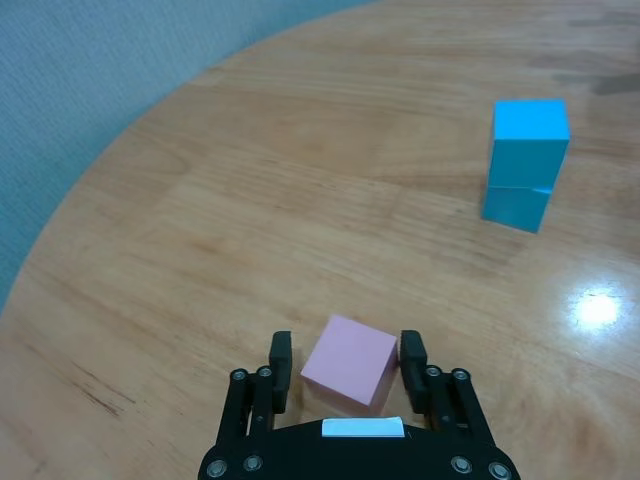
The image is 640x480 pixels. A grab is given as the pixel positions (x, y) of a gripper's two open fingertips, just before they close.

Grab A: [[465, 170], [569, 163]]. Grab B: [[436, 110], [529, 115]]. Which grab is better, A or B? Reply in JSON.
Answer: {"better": "A", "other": "misses"}

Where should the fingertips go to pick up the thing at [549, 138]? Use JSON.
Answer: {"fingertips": [[463, 168], [576, 172]]}

